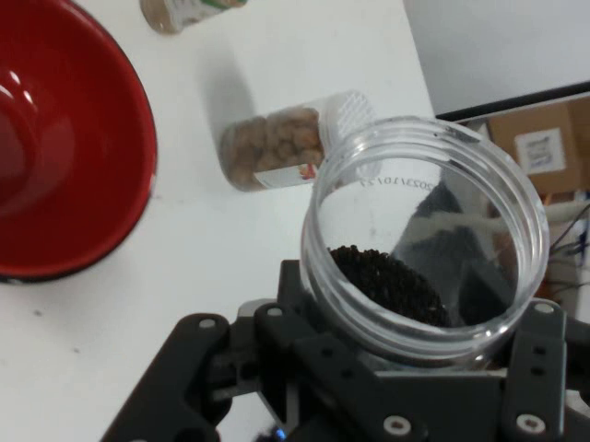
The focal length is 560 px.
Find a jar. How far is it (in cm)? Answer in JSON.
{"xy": [273, 151], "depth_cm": 43.5}
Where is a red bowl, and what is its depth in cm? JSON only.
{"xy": [78, 133], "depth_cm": 33.7}
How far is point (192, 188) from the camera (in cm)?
43.8
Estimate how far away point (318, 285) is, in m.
0.151
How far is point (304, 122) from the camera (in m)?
0.420
